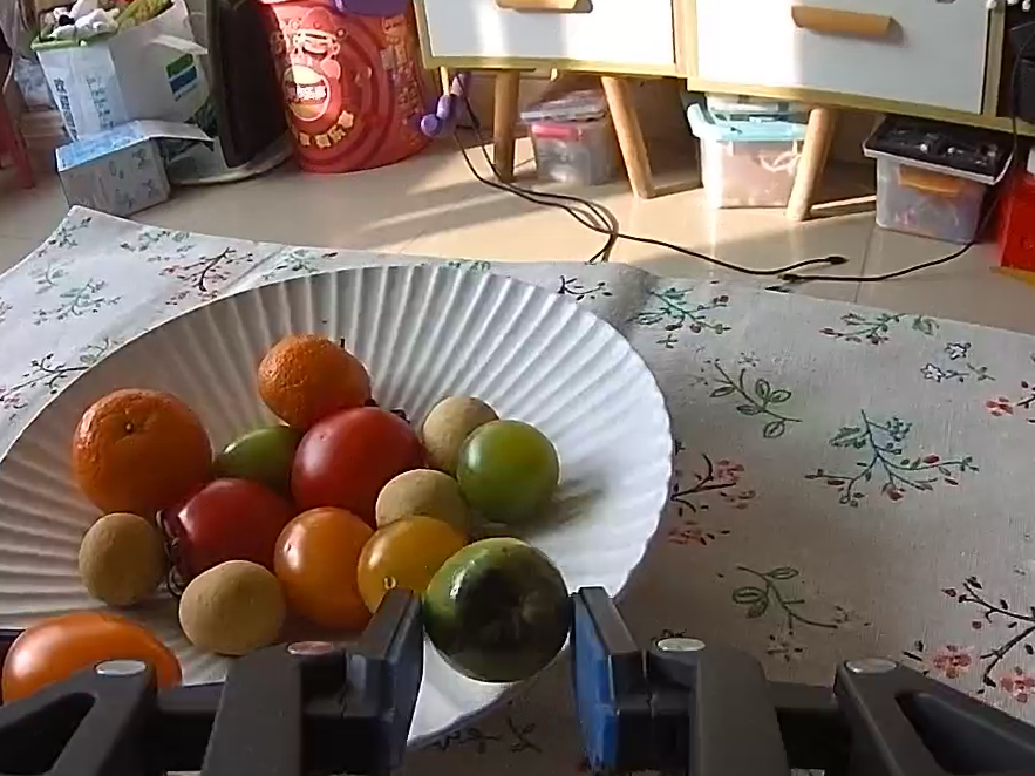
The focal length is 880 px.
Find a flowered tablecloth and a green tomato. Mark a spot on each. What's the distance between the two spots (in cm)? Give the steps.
Flowered tablecloth: pixel (1029, 502), depth ≈ 23.7 cm
Green tomato: pixel (498, 607), depth ≈ 13.8 cm
Offset in the image plane ≈ 16.8 cm
Depth offset = 23.7 - 13.8 = 9.9 cm
Total distance = √(offset in the image plane² + depth offset²) = √(16.8² + 9.9²) = 19.5 cm
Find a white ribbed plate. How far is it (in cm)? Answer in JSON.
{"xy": [572, 338], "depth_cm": 27.5}
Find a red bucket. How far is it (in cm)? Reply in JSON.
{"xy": [344, 80], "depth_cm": 130.8}
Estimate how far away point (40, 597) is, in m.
0.22
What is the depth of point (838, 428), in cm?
27.7
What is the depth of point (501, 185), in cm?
127.3
